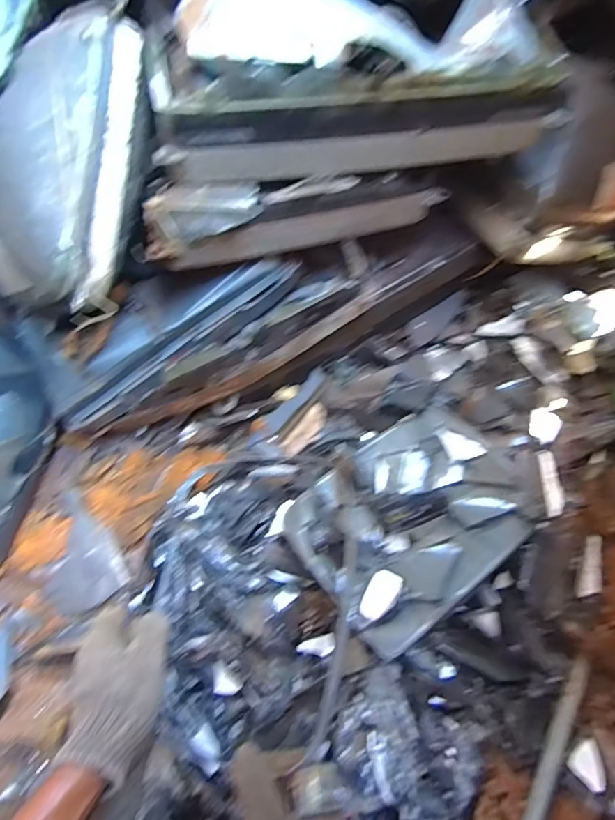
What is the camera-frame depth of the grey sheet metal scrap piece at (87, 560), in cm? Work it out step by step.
Opposite edges: (75, 487), (75, 616)
Real span across the view ≈ 17.6 cm
Apparent span = 616 - 487 = 129 px
Focal length ≈ 470 px
Distance = focal length · real span / apparent span = 470 · 17.6 / 129 = 64.1 cm
